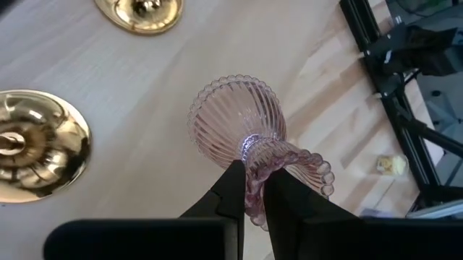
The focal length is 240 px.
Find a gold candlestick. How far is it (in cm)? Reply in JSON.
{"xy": [147, 17], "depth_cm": 19.2}
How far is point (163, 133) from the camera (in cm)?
19.6
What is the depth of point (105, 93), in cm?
17.6
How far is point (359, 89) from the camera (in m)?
0.60
